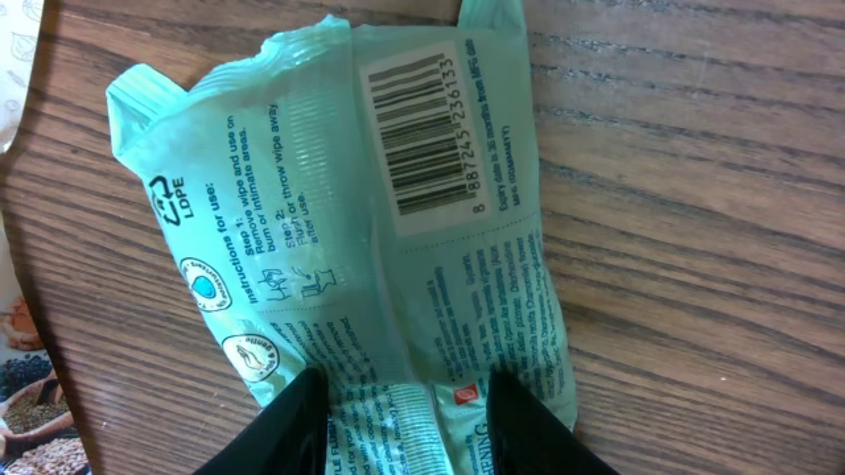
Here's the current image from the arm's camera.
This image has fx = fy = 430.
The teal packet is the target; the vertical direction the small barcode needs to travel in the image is down.
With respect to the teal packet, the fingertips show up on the right side of the frame.
